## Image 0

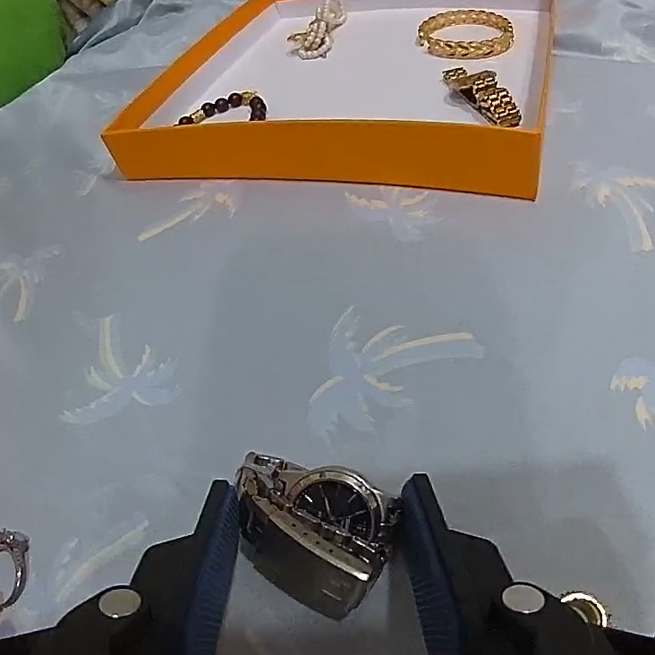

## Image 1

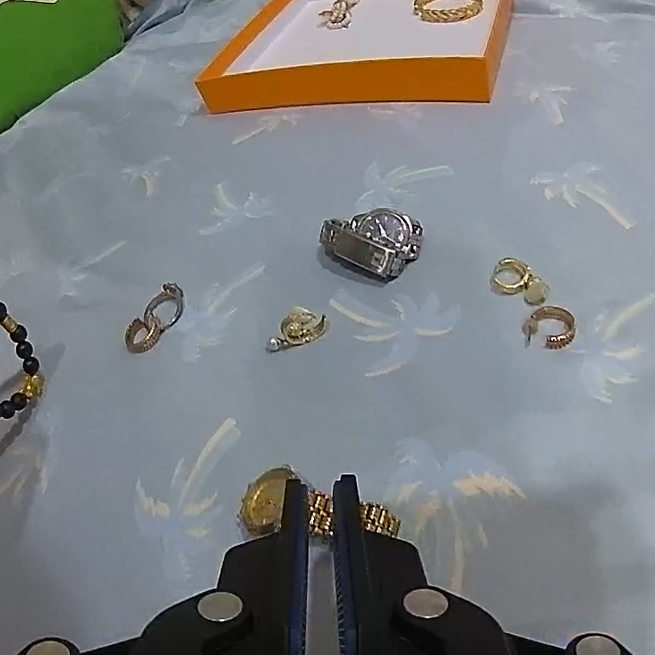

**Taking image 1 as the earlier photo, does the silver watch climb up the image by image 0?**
no

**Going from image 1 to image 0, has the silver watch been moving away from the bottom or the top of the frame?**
the top

